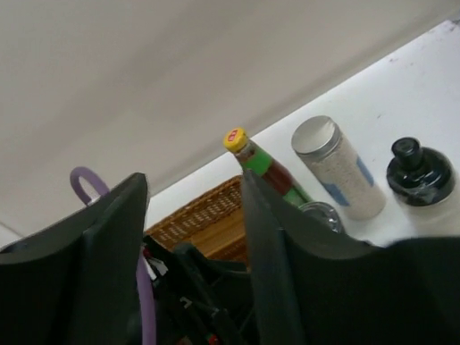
How wide should I open the fingers to get around the white-lidded jar @ (320, 143)? In centimetres, please. Round it. Just the number. 5
What's the camera depth reading for the white-lidded jar @ (320, 143)? In centimetres, please. Round it. Just the number. 40
What distance is the wicker tray from the camera at? In centimetres, please. Round it. Just the number. 64
